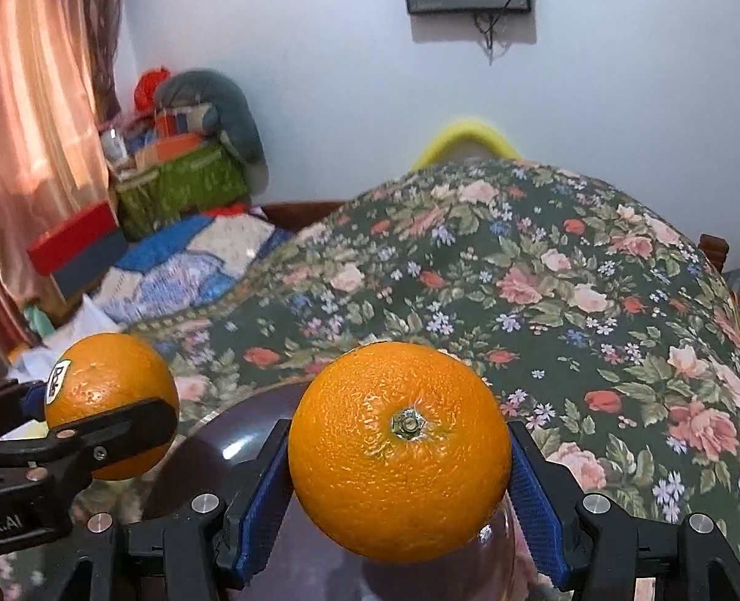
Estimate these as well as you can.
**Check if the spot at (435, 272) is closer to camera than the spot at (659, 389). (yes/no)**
No

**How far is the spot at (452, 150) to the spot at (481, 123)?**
14.8 centimeters

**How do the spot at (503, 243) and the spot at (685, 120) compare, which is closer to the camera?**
The spot at (503, 243)

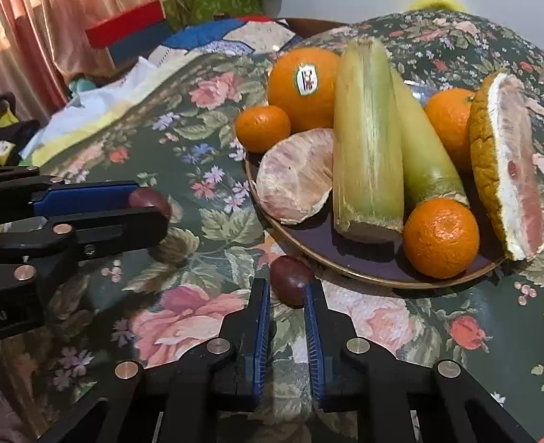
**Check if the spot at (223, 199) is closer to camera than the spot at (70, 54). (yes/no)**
Yes

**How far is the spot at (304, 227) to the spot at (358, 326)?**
5.7 centimeters

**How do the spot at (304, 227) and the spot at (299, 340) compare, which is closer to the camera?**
The spot at (299, 340)

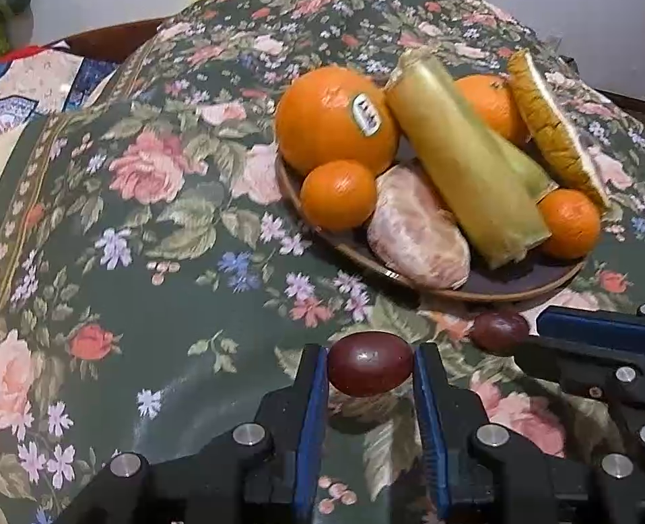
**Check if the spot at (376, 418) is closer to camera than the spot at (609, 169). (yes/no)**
Yes

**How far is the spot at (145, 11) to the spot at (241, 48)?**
116.2 centimeters

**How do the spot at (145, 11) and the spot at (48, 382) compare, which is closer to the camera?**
The spot at (48, 382)

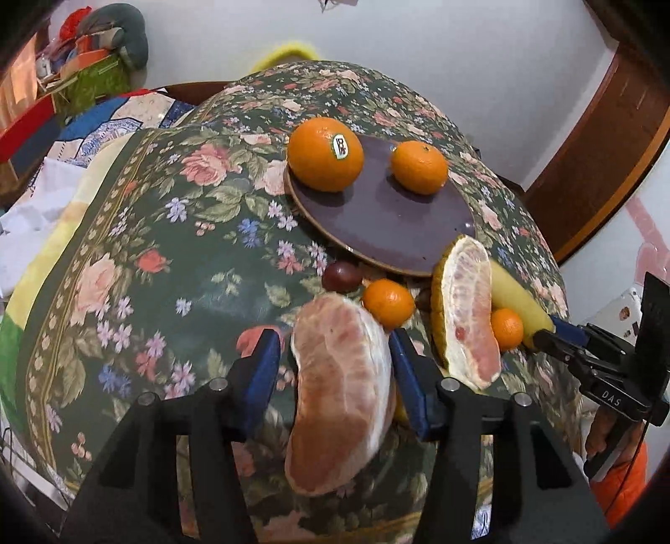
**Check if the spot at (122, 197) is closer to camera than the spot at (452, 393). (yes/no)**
No

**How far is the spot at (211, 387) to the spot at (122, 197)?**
22.8 centimeters

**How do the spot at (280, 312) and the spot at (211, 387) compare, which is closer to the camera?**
The spot at (211, 387)

